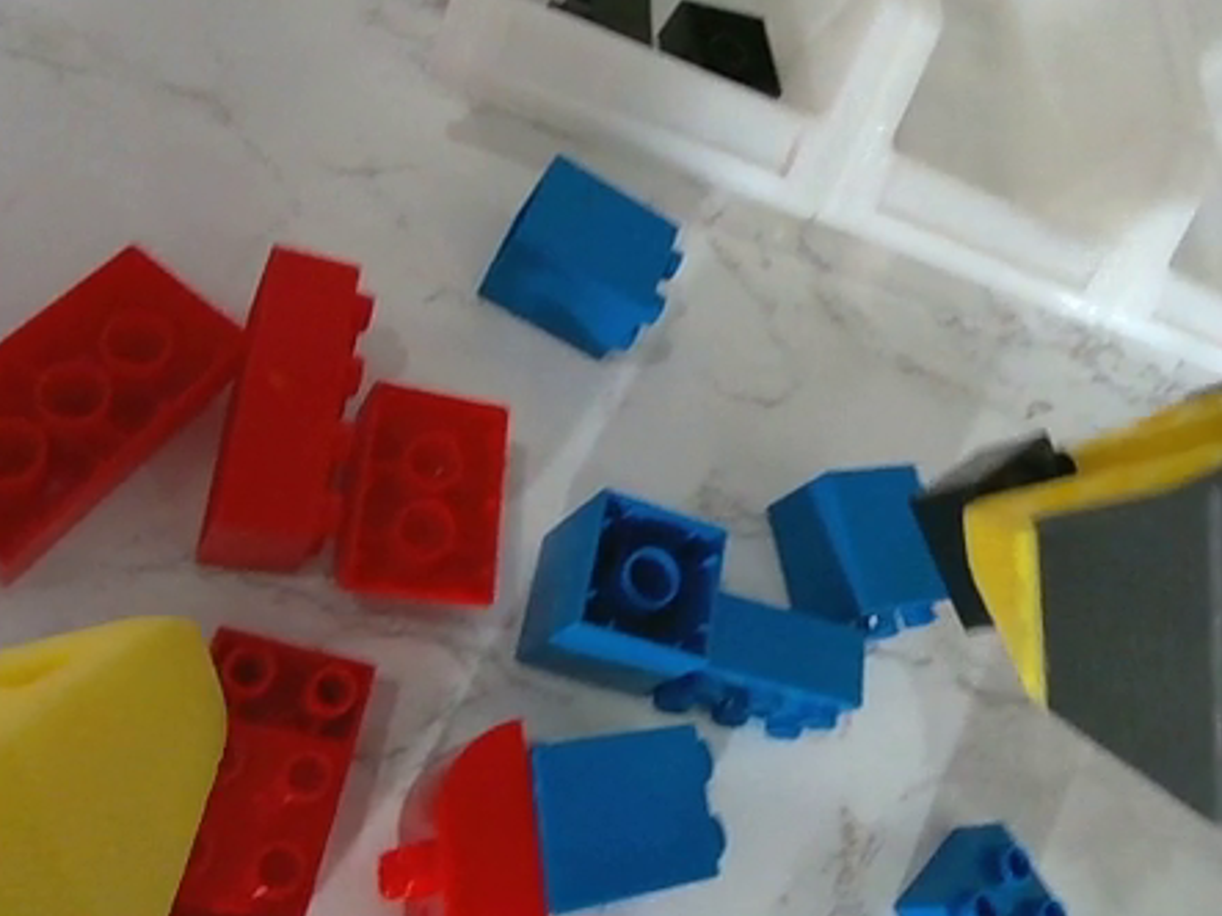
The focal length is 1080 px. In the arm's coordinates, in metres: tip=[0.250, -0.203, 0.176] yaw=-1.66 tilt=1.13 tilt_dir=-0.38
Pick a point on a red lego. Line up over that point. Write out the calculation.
Red lego: at (51, 412)
Spot straight below the gripper: (326, 838)
Gap right in the picture ≈ -0.071 m
Gap up in the picture ≈ 0.069 m
Picture right, in the arm's axes = (cos(yaw), sin(yaw)) = (cos(-1.66), sin(-1.66)) = (-0.089, -0.996)
Picture up, in the arm's axes = (-sin(yaw), cos(yaw)) = (0.996, -0.089)
Move = gap right * picture right + gap up * picture up = -0.071 * (-0.089, -0.996) + 0.069 * (0.996, -0.089) = (0.075, 0.065) m
Target = tip + move = (0.250, -0.203) + (0.075, 0.065) = (0.325, -0.138) m
Distance to move = sqrt(0.075^2 + 0.065^2) = 0.099 m
Lined up before moving (within 0.02 m)? 0.099 >= 0.02, so no
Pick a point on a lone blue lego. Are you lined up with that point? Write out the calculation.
Lone blue lego: at (988, 906)
Spot straight below the gripper: (326, 838)
Gap right in the picture ≈ 0.155 m
Gap up in the picture ≈ -0.006 m
Picture right, in the arm's axes = (cos(yaw), sin(yaw)) = (cos(-1.66), sin(-1.66)) = (-0.089, -0.996)
Picture up, in the arm's axes = (-sin(yaw), cos(yaw)) = (0.996, -0.089)
Move = gap right * picture right + gap up * picture up = 0.155 * (-0.089, -0.996) + (-0.006) * (0.996, -0.089) = (-0.020, -0.154) m
Target = tip + move = (0.250, -0.203) + (-0.020, -0.154) = (0.230, -0.357) m
Distance to move = sqrt((-0.020)^2 + (-0.154)^2) = 0.155 m
Lined up (within 0.02 m)? 0.155 >= 0.02, so no
